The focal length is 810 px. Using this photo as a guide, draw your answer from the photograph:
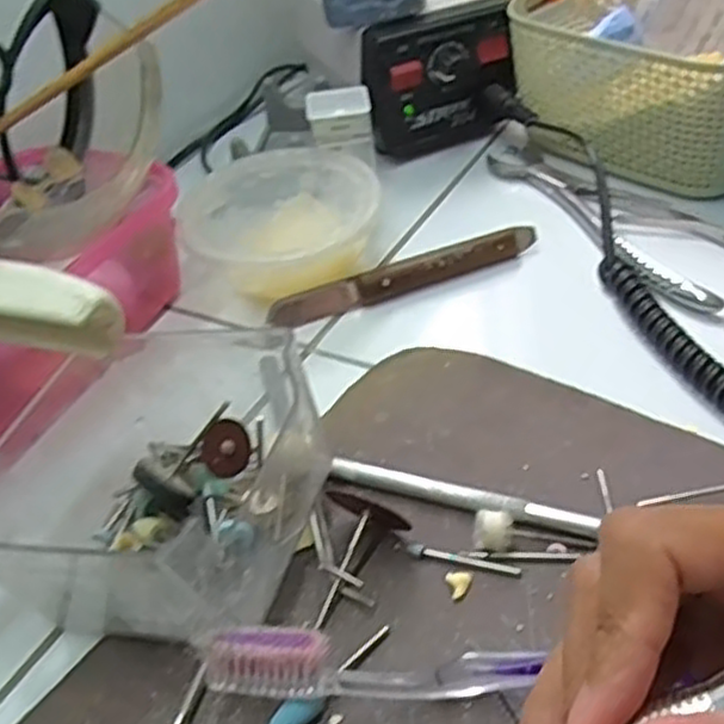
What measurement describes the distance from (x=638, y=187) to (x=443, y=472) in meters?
0.24

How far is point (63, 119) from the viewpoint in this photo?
0.44 m

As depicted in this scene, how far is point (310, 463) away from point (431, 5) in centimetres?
32.5

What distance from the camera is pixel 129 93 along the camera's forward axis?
17.02 inches

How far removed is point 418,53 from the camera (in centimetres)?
47.8

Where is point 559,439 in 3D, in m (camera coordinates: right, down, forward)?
(0.082, 0.032, 0.327)

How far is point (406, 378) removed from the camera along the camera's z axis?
0.37m

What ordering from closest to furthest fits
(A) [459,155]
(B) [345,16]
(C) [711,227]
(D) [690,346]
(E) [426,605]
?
(E) [426,605]
(D) [690,346]
(C) [711,227]
(B) [345,16]
(A) [459,155]

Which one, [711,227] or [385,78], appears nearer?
[711,227]

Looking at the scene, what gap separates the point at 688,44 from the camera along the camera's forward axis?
497mm

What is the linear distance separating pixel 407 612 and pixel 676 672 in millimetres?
97

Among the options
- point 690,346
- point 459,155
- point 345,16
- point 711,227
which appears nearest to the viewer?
point 690,346

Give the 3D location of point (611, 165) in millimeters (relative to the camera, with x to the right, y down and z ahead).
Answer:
(148, -116, 465)

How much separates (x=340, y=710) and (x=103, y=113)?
32.3 cm

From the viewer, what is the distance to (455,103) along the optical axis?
502mm

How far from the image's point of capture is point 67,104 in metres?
0.43

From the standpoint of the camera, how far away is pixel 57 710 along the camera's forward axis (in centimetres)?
27.3

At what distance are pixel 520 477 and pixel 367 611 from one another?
8.1 cm

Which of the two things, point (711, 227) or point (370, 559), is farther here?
point (711, 227)

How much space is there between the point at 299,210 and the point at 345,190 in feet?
0.09

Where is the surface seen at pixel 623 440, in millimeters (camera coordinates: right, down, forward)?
(107, 32, 320)

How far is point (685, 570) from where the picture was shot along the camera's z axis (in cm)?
16.4

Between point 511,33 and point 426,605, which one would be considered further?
point 511,33
